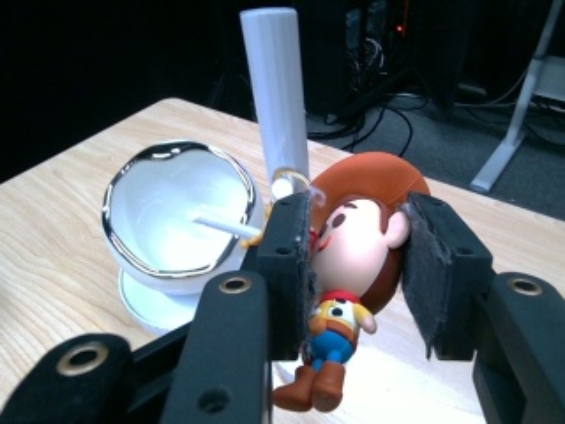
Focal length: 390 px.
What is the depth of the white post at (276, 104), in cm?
15.4
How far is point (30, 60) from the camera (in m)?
0.983
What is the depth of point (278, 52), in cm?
13.7
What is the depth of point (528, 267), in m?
0.370
